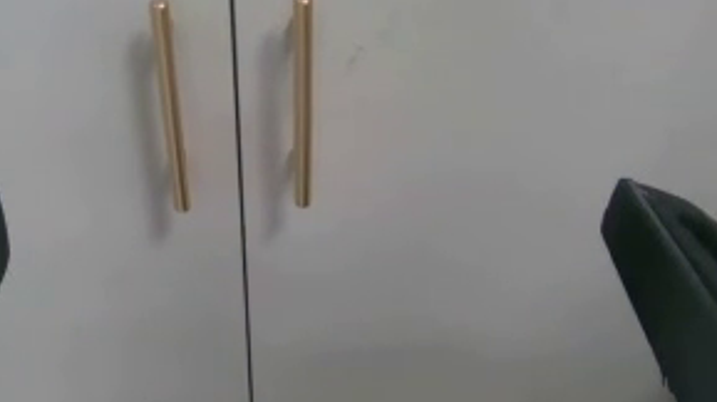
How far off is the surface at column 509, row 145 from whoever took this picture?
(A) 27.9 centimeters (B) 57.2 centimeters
(B)
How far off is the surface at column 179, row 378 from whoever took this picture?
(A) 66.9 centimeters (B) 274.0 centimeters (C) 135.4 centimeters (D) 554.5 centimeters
(A)
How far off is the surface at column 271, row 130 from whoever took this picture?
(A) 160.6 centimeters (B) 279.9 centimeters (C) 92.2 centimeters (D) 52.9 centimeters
(D)
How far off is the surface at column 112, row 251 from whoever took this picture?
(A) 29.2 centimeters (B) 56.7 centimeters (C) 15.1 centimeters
(B)
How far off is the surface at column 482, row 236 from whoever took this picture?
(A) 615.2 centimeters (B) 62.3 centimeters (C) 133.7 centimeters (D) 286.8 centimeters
(B)
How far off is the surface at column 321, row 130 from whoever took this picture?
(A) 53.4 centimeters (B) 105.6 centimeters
(A)
